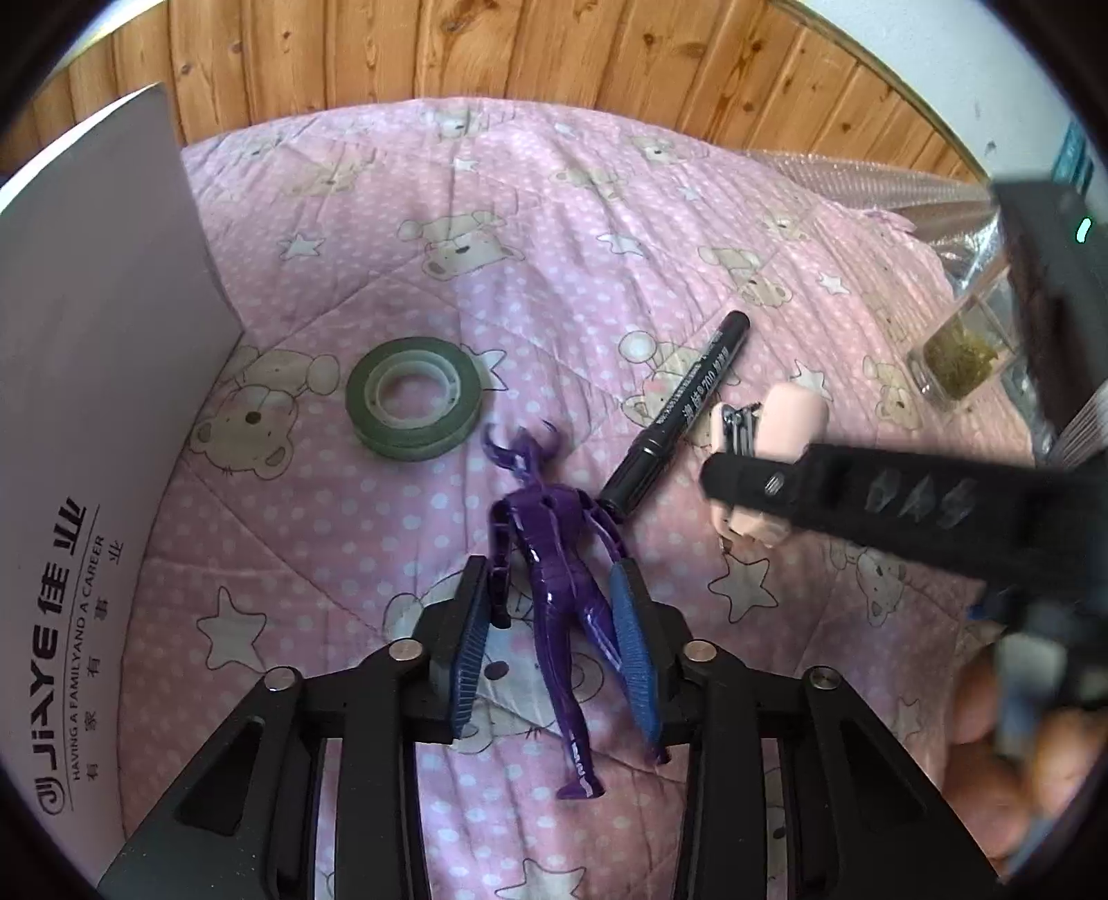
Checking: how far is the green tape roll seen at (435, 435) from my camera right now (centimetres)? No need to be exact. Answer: Approx. 14 cm
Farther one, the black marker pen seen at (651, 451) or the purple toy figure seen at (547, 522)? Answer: The black marker pen
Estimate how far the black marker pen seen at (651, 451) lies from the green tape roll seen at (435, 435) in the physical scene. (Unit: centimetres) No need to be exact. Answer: Approx. 7 cm
